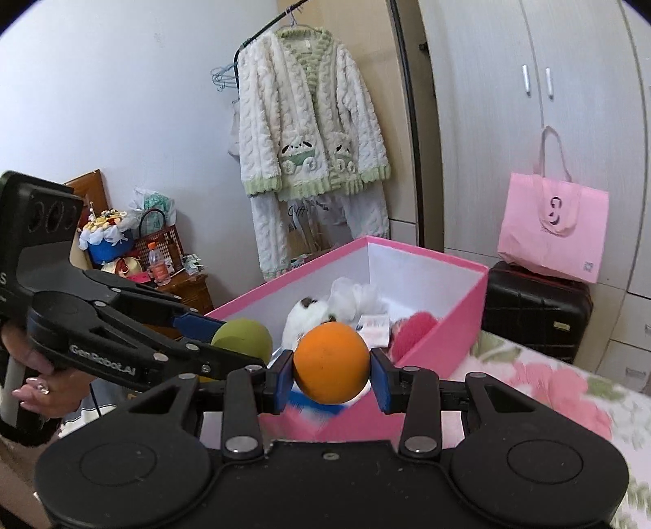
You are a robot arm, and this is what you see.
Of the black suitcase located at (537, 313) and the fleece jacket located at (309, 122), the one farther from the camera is the fleece jacket.
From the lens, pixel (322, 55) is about 0.846 meters away.
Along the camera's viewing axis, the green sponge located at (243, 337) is 0.175 meters out.
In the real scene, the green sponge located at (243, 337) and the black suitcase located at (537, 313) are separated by 0.776 meters, point to point.
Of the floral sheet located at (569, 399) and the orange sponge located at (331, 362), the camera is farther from the floral sheet.
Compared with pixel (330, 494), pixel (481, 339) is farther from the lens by 0.336 meters.
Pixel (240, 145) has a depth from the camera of 0.866 meters.
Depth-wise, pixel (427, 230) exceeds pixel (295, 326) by 0.926 meters.
